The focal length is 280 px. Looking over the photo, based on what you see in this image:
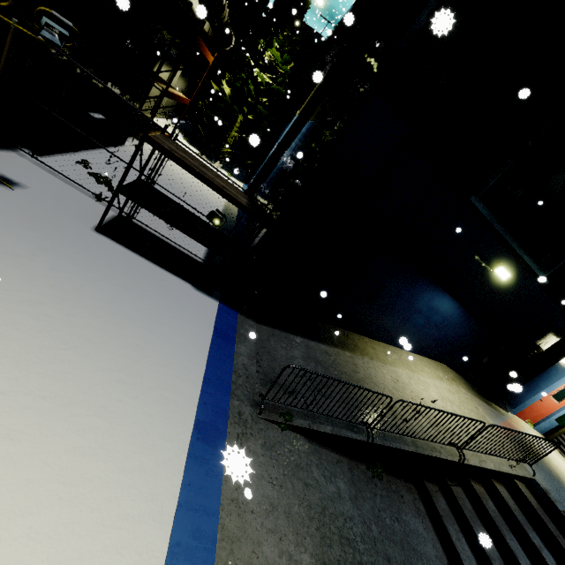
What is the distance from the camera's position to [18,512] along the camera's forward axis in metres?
2.21

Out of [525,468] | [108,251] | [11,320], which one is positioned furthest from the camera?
[525,468]

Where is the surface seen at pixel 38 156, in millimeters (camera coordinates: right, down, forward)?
(-5225, -2693, 6047)

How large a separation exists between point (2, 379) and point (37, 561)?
1.60 meters

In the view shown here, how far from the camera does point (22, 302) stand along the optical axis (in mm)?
3463

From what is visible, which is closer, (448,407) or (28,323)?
(28,323)

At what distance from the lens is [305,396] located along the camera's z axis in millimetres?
5320

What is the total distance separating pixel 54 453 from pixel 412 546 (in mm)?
5348

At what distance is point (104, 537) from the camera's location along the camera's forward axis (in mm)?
2408

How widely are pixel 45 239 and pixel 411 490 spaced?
8036 millimetres

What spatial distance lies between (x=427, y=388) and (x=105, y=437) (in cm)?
742

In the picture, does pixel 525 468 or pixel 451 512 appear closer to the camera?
pixel 451 512

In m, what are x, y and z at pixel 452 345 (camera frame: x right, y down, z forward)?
(5.40, 2.01, 8.98)

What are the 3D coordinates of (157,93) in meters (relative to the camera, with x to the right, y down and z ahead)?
(-6.99, -10.60, 15.81)

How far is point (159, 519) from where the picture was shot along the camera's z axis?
274 cm

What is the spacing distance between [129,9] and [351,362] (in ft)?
41.6

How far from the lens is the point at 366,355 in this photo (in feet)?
25.0

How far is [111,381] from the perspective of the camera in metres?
3.43

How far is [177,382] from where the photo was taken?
402 cm

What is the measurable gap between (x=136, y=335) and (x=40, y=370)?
1237mm

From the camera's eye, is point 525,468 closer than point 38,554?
No

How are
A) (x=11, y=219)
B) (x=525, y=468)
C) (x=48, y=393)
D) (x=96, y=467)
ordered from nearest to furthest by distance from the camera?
1. (x=96, y=467)
2. (x=48, y=393)
3. (x=11, y=219)
4. (x=525, y=468)

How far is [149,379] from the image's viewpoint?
378cm
